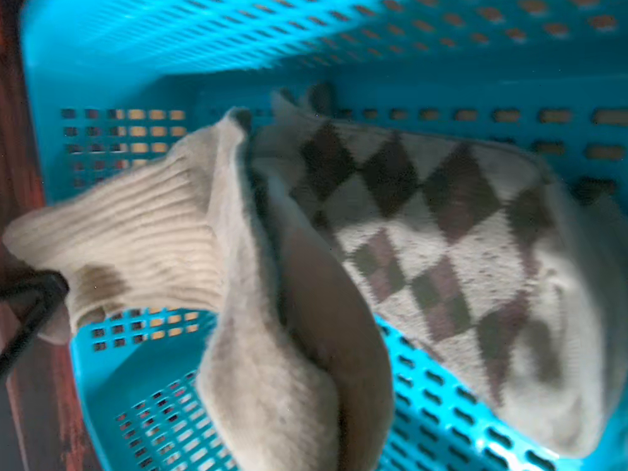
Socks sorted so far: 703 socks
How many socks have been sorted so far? So far, 703 socks have been sorted.
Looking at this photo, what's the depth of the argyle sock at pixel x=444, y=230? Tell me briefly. The camera sees the argyle sock at pixel x=444, y=230 at a depth of 14.1 cm.
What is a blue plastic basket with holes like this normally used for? Storing or carrying household items
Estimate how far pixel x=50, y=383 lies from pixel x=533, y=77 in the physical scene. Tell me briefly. Taking depth into account, pixel x=533, y=77 and pixel x=50, y=383 are 62.3 cm apart.
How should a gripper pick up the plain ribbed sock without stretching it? Pinch it gently and lift slowly
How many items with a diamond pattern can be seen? One
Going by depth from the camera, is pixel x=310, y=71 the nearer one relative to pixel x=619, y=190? no
